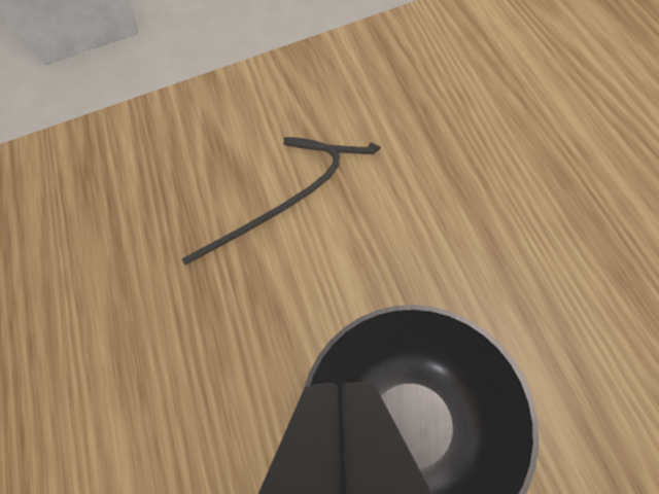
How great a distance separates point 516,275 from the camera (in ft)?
1.165

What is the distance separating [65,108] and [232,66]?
1314 millimetres

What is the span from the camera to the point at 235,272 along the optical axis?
1.249ft

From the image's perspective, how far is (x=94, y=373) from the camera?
0.359 metres

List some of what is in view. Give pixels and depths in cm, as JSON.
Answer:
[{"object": "bowl", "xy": [441, 396], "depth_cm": 32.2}]

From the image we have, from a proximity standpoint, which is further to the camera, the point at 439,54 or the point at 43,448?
the point at 439,54

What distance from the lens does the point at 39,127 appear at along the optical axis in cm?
150.9

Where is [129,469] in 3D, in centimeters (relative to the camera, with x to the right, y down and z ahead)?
(-13.5, 15.1, 32.8)

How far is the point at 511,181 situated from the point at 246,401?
0.263 m

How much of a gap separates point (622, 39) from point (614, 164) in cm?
13.6

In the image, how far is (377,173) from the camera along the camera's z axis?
404 millimetres

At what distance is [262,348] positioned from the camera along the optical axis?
353 mm

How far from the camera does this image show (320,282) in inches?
14.54

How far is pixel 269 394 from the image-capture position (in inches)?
13.34

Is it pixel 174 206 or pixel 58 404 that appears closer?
pixel 58 404

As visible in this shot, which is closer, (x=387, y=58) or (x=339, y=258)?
(x=339, y=258)

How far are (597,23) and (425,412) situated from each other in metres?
0.385

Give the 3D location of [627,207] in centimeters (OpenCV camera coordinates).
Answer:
(22.6, -3.0, 36.8)
